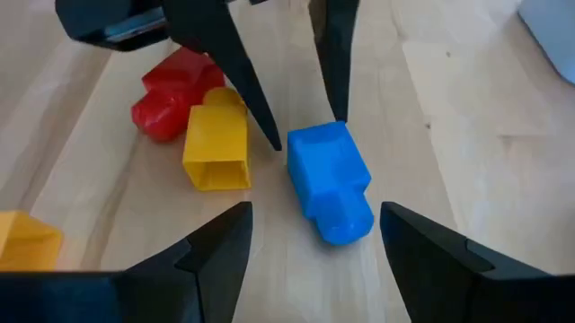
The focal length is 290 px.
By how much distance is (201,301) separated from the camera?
62 millimetres

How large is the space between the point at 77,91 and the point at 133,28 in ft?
0.339

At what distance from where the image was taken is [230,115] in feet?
0.513

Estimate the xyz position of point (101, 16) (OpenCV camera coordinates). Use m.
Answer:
(-0.080, -0.063, 0.125)

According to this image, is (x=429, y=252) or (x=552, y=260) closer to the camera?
(x=429, y=252)

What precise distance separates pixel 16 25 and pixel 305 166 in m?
0.276

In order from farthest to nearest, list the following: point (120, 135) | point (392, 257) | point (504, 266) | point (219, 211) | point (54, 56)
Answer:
point (54, 56)
point (120, 135)
point (219, 211)
point (392, 257)
point (504, 266)

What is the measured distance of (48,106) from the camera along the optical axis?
195 mm

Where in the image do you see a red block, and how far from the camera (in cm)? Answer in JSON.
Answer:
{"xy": [172, 92], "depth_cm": 16.8}

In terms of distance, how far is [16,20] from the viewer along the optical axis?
0.243 m

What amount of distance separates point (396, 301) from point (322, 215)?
2.13 inches

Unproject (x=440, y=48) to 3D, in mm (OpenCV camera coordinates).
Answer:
(126, -94, 241)

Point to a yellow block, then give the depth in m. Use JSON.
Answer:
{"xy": [216, 139], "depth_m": 0.148}

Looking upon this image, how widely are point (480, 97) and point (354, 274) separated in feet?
0.537

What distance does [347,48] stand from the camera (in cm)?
15.2

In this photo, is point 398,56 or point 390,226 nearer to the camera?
point 390,226

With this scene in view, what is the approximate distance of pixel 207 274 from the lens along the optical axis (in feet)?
0.214

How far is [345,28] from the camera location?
146mm

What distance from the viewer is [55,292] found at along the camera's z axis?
0.121 feet
